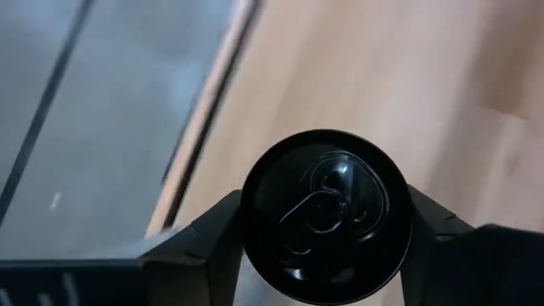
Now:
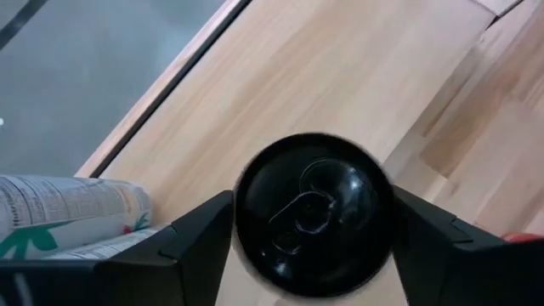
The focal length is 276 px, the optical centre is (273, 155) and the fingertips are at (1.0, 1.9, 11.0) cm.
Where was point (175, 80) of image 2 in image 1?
[211, 105]
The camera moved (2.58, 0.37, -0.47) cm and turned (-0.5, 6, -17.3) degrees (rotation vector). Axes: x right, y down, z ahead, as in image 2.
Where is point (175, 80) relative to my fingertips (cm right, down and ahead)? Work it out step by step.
Match in image 1: (211, 105)
Lens distortion: small
Corrected for the turn = (211, 105) rotated by (0.5, -6, 17.3) degrees = (199, 80)
Disparity in x = 199 - 175 = 24 px
Pixels from centre = 199 - 273 = -74 px
Depth = (focal length * move right - pixels from centre * move ahead) / disparity = (276 * 2.58 - (-74) * (-0.47)) / 24 = (712.08 - 34.78) / 24 = 677.3 / 24 = 28.2 cm
Right of the camera = (x - centre x) * depth / focal length = (175 - 273) * 28.2 / 276 = -10.0 cm
Down from the camera = (y - centre y) * depth / focal length = (80 - 155) * 28.2 / 276 = -7.7 cm
From the fingertips = (right, down, depth) - fingertips = (-10.0, -7.7, 28.2) - (1.0, 1.9, 11.0) = (-11.0, -9.6, 17.2) cm
Between the fingers? no
